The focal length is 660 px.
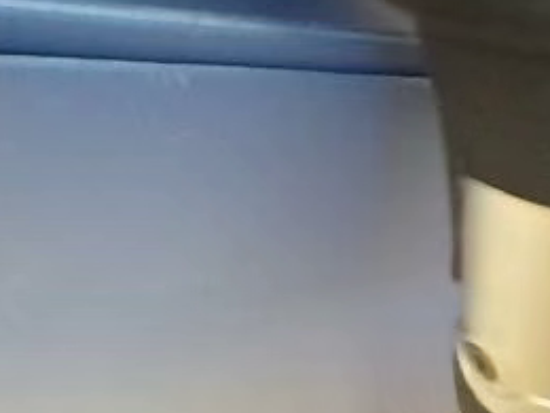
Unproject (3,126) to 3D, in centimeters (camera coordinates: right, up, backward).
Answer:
(-3.1, 0.9, -7.3)

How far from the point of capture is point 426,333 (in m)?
0.15

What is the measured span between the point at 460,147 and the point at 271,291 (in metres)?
0.06

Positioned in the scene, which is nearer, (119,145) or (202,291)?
(119,145)

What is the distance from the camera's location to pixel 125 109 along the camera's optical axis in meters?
0.07

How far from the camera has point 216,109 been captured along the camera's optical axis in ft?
0.25

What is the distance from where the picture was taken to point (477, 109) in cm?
6.7

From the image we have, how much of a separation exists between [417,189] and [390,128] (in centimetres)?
1.6

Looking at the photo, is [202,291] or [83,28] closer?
[83,28]

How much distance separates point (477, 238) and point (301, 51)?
1.09 inches

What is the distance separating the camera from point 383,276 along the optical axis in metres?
0.12

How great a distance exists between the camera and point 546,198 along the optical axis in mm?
67

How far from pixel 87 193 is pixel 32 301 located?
3.1 centimetres

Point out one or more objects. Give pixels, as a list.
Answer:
- folder (17, 236)

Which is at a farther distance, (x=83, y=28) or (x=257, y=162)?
(x=257, y=162)

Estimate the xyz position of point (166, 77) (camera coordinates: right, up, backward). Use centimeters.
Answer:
(-1.2, 1.4, -7.0)

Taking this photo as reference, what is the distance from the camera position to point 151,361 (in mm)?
140

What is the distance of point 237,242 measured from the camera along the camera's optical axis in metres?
0.10
